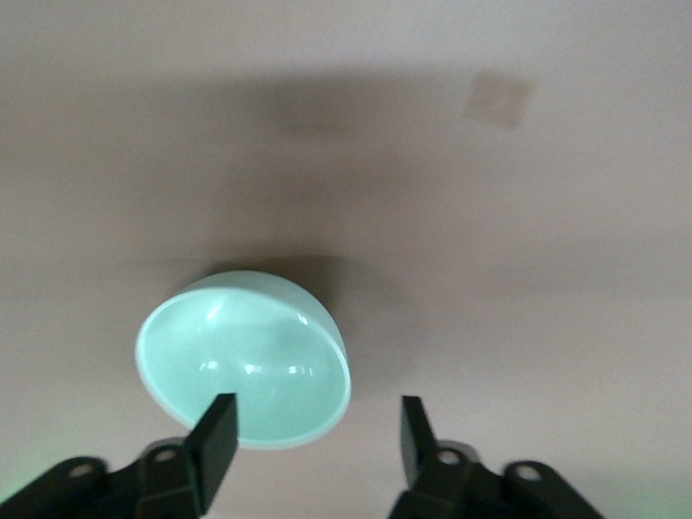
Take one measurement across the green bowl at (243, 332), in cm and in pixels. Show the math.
Physical size: about 12.2 cm
Opposite edges: (146, 320), (349, 393)
Size in the image = sqrt((349 - 146)^2 + (393 - 320)^2) = 216 px
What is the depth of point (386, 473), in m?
0.37
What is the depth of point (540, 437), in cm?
33.1
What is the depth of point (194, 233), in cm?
26.6
